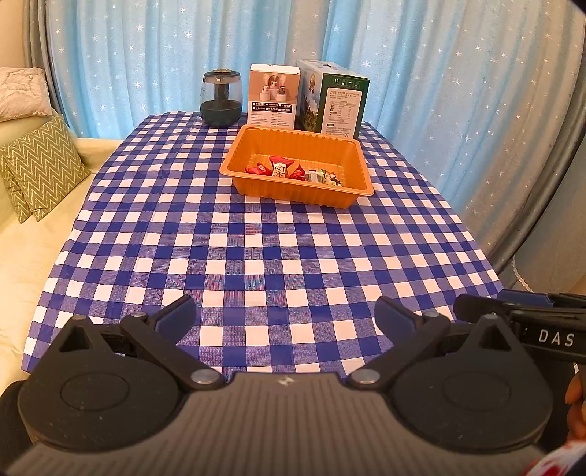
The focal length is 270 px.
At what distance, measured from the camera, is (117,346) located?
77mm

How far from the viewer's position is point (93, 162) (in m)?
1.072

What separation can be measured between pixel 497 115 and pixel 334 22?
2.494 feet

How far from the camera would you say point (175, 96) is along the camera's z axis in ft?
3.233

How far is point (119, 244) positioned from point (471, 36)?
1201 millimetres

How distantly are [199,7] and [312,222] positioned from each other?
914 millimetres

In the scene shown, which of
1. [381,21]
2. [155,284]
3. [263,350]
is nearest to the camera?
[263,350]

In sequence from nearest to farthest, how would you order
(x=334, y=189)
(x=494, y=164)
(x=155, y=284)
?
1. (x=155, y=284)
2. (x=334, y=189)
3. (x=494, y=164)

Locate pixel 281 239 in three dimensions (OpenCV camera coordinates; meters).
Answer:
(-0.006, 0.012, 0.441)

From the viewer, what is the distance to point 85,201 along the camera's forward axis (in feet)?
1.499

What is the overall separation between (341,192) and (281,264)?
0.163 m

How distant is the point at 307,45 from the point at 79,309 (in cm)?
91.4

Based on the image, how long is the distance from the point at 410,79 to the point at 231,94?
65.3 centimetres

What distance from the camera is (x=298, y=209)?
502mm

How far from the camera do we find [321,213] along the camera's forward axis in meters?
0.499

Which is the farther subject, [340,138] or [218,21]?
[218,21]

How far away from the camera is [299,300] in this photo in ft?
1.180

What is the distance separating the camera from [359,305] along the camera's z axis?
0.360 meters

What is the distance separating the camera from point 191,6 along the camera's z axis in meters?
0.707

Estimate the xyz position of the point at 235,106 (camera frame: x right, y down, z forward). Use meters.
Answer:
(-0.145, -0.362, 0.724)

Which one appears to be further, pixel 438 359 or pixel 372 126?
pixel 372 126

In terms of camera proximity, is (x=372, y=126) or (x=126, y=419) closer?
(x=126, y=419)

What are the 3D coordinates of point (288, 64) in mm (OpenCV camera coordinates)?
(9, -560, 791)
